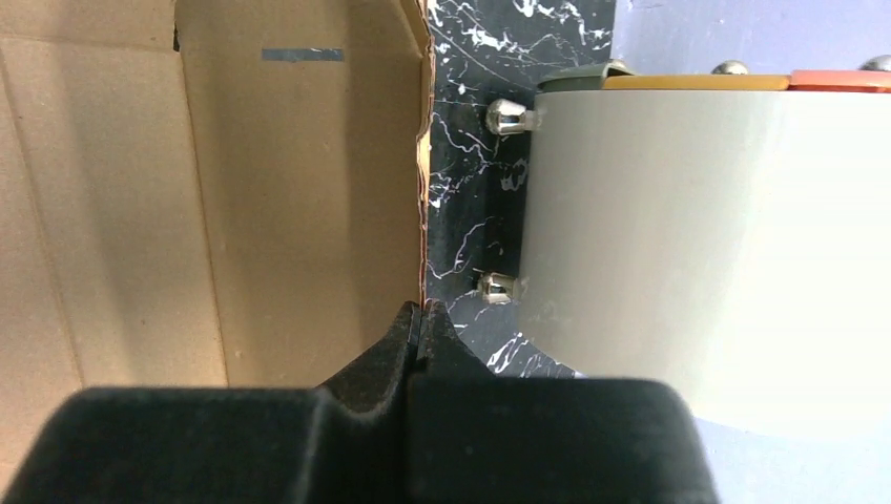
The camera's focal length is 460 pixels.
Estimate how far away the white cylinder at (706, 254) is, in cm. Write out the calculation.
Real span ≈ 16.2 cm
Opposite edges: (704, 418), (708, 91)
Apparent span = √((708 − 704)² + (418 − 91)²) = 327 px
Distance = focal length × real span / apparent span = 460 × 16.2 / 327 = 22.8 cm
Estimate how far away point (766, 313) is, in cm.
21.1
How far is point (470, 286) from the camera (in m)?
0.349
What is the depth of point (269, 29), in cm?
15.9
